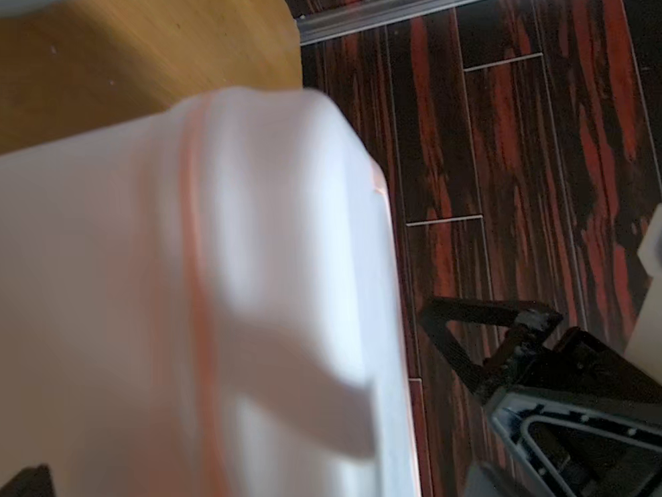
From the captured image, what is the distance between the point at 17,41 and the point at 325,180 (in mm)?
188

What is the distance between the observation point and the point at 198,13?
1.267 feet

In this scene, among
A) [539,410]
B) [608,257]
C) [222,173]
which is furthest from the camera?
[608,257]

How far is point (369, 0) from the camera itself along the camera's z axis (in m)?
0.78

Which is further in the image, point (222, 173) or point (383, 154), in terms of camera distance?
point (383, 154)

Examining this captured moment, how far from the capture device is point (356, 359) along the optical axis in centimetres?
9.9

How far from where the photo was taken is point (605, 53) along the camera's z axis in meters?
0.73

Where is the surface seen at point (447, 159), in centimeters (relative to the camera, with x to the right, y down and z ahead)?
(17.6, -13.3, 76.1)

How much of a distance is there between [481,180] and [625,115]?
201mm

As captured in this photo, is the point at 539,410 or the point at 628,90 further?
the point at 628,90

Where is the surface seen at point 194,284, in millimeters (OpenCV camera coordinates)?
(-29, 7, 93)

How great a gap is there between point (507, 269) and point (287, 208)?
68.6 cm

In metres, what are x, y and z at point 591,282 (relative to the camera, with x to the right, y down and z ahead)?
(0.350, 0.042, 0.705)

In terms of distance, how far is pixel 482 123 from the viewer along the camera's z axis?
2.485 ft

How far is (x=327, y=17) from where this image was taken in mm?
785

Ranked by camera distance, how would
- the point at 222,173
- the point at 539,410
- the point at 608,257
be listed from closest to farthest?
the point at 222,173, the point at 539,410, the point at 608,257

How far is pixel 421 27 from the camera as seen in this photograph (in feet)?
2.60

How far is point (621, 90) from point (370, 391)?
77.5cm

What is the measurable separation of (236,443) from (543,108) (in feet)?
2.51

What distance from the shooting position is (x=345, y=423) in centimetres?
9.7

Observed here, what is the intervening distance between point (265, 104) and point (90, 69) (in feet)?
0.64

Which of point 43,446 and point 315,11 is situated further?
point 315,11

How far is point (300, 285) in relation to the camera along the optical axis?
0.308ft
